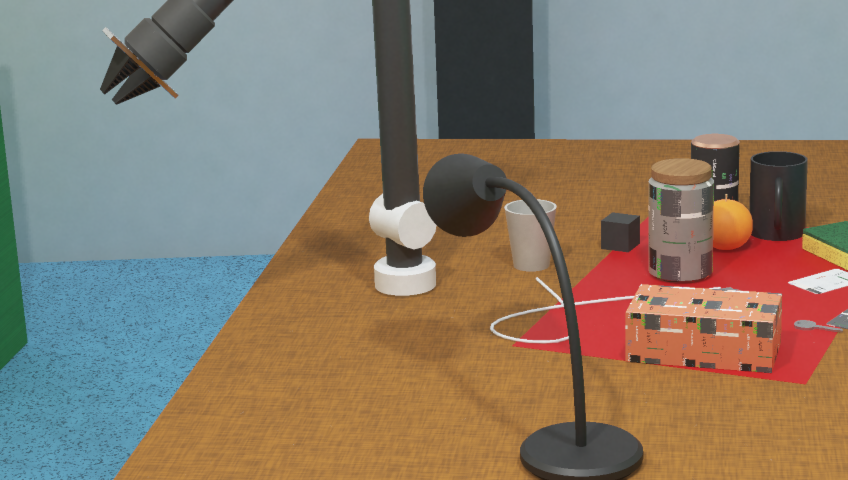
Depth to the box located at [704, 328], please. I need it in metres. A rough figure will do.

2.0 m.

Which sits closer to the camera, the spot at pixel [86, 190] or the block located at [620, 232], in this frame?

The block located at [620, 232].

How far from the camera would you say the spot at pixel [807, 260] is, in metres? A rough figure will do.

2.3 m.

Do you think the cup located at [528, 235] or the spot at pixel [788, 144] is closer to the camera?

The cup located at [528, 235].

Measure how far the box located at [704, 328] and the card located at [823, 281] are from each other. I need it in metres. A rough figure will do.

0.3 m.

ok so the card located at [823, 281] and the spot at pixel [610, 455], which one is further away from the camera in this shot

The card located at [823, 281].

Now find how far the block located at [620, 232] is from the spot at pixel [86, 190]. I need it in metres. A rough figure will do.

2.6 m.

